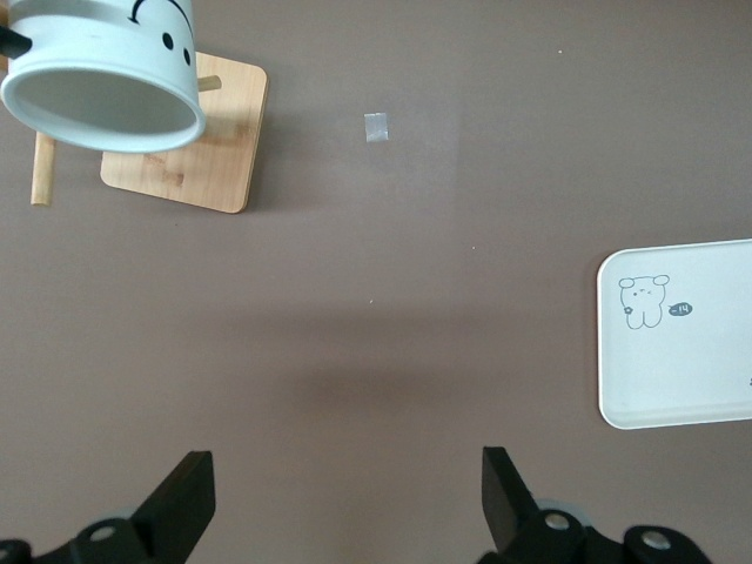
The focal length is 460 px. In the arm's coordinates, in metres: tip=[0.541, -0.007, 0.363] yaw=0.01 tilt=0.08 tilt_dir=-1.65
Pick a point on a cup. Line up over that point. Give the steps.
Cup: at (106, 69)
Where the gripper would land: (373, 288)
Gap right in the image ≈ -0.116 m
Gap up in the image ≈ 0.157 m
Image right, in the arm's axes = (cos(yaw), sin(yaw)) = (cos(0.01), sin(0.01)) = (1.000, 0.010)
Image up, in the arm's axes = (-sin(yaw), cos(yaw)) = (-0.010, 1.000)
Move = gap right × image right + gap up × image up = -0.116 × (1.000, 0.010) + 0.157 × (-0.010, 1.000) = (-0.118, 0.156) m
Goal = tip + move = (0.541, -0.007) + (-0.118, 0.156) = (0.423, 0.149) m
Length of the move = √((-0.118)² + 0.156²) = 0.196 m
Lined up already (within 0.02 m)? 0.196 ≥ 0.02, so no
